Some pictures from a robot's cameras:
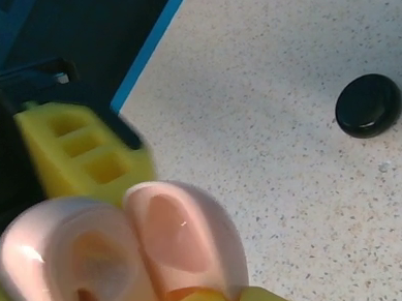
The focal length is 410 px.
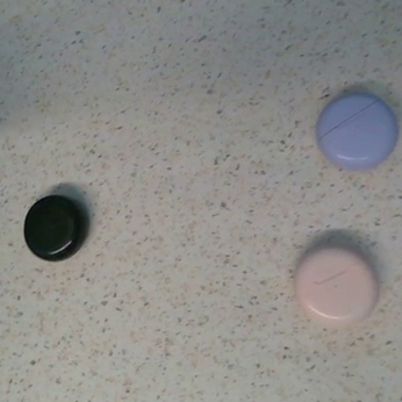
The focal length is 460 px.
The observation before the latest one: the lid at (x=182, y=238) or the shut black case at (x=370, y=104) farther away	shut black case
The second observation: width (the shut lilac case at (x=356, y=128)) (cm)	4.8
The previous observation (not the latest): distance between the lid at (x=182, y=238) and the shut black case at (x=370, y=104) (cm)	23.5
